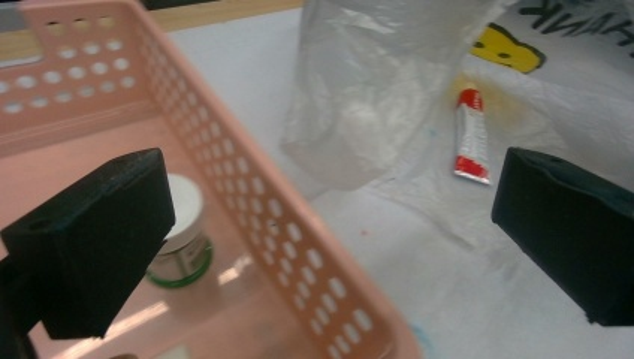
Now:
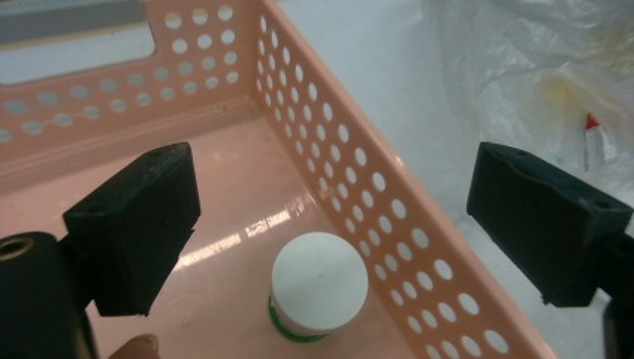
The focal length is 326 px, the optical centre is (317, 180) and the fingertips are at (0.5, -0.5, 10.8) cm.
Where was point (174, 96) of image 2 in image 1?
[70, 99]
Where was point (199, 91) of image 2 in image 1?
[96, 95]
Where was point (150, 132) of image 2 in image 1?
[49, 132]
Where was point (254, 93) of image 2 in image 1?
[151, 96]
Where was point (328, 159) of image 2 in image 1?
[206, 147]
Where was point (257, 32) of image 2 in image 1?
[141, 41]
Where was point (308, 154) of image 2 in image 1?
[192, 143]
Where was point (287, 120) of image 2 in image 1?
[177, 118]
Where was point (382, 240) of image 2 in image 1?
[246, 204]
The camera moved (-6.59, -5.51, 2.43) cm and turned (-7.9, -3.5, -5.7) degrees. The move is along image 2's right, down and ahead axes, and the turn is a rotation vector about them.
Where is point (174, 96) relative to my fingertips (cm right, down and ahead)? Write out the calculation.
Match in image 1: (70, 99)
Lens distortion: small
With the camera's turn undone = (70, 99) rotated by (7.9, 3.5, 5.7) degrees = (100, 30)
Parallax in x = 100 - 174 = -74 px
Pixels from centre = 100 - 317 = -217 px
Depth = (focal length * move right - pixels from centre * move ahead) / parallax = (326 * (-6.59) - (-217) * 2.43) / (-74) = (-2148.34 - (-527.31)) / (-74) = -1621.03 / (-74) = 21.9 cm
Right of the camera = (x - centre x) * depth / focal length = (174 - 317) * 21.9 / 326 = -9.6 cm
Down from the camera = (y - centre y) * depth / focal length = (96 - 180) * 21.9 / 326 = -5.6 cm
From the fingertips = (right, down, depth) - fingertips = (-9.6, -5.6, 21.9) - (0.5, -0.5, 10.8) = (-10.1, -5.1, 11.1) cm
Is that point where the fingertips would close? no
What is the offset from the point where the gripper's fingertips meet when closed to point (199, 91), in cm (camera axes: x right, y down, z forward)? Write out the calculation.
Match in image 1: (96, 95)
Lens distortion: small
With the camera's turn undone = (96, 95) rotated by (7.9, 3.5, 5.7) degrees = (125, 28)
Parallax in x = 125 - 199 = -74 px
Pixels from centre = 125 - 317 = -192 px
Depth = (focal length * move right - pixels from centre * move ahead) / parallax = (326 * (-6.59) - (-192) * 2.43) / (-74) = (-2148.34 - (-466.56)) / (-74) = -1681.78 / (-74) = 22.7 cm
Right of the camera = (x - centre x) * depth / focal length = (199 - 317) * 22.7 / 326 = -8.2 cm
Down from the camera = (y - centre y) * depth / focal length = (91 - 180) * 22.7 / 326 = -6.2 cm
From the fingertips = (right, down, depth) - fingertips = (-8.2, -6.2, 22.7) - (0.5, -0.5, 10.8) = (-8.7, -5.7, 11.9) cm
Is that point where the fingertips would close? no
